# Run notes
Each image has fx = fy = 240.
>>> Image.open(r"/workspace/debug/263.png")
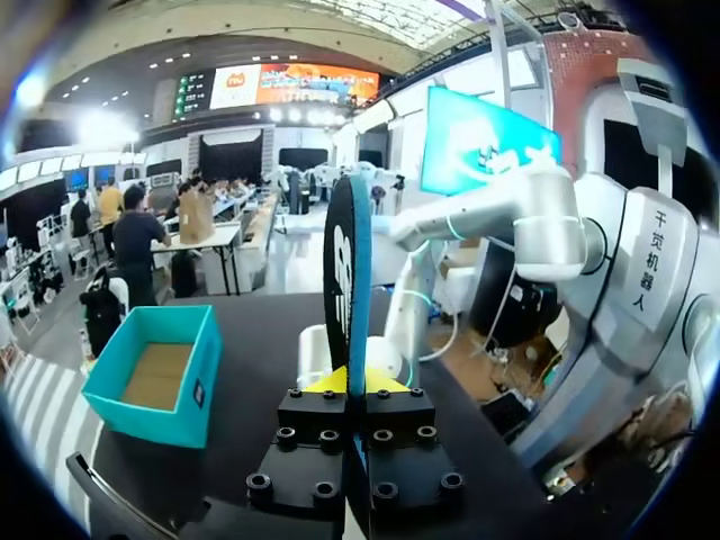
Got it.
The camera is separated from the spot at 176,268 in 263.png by 2.0 metres.
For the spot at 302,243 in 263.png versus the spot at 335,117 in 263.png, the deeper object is the spot at 335,117 in 263.png.
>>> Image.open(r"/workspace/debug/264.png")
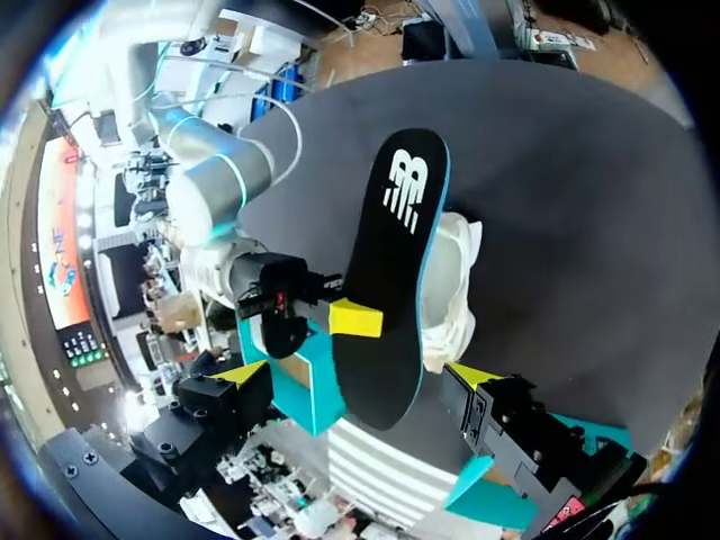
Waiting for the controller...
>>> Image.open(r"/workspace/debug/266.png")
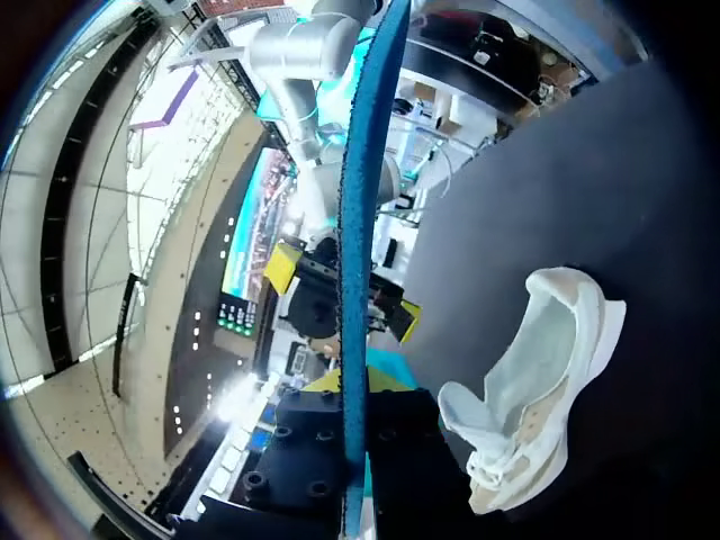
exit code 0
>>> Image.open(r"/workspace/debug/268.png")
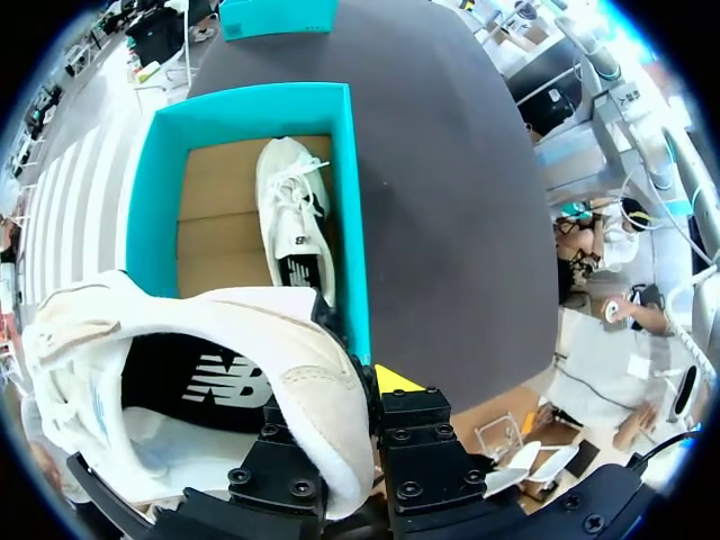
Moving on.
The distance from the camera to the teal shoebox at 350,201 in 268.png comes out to 0.3 metres.
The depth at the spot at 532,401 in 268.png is 1.5 metres.
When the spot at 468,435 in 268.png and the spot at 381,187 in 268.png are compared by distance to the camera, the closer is the spot at 381,187 in 268.png.
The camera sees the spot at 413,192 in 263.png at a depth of 4.1 metres.
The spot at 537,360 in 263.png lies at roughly 1.6 metres from the camera.
